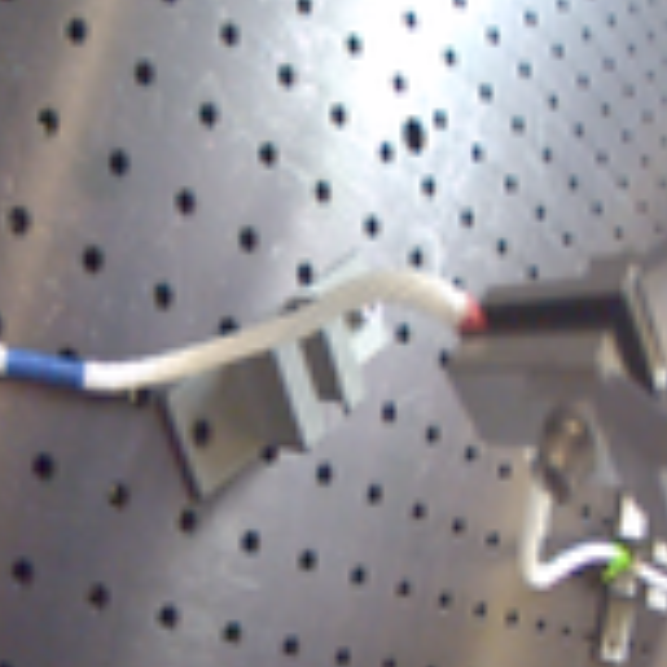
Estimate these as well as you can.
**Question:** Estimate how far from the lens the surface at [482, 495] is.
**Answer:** 0.296 m

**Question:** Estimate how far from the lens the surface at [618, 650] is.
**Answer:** 0.357 m

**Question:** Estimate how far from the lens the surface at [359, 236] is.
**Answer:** 0.258 m

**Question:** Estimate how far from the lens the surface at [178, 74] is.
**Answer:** 0.215 m

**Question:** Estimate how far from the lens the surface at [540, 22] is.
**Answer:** 0.335 m

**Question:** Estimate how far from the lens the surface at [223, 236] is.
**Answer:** 0.224 m

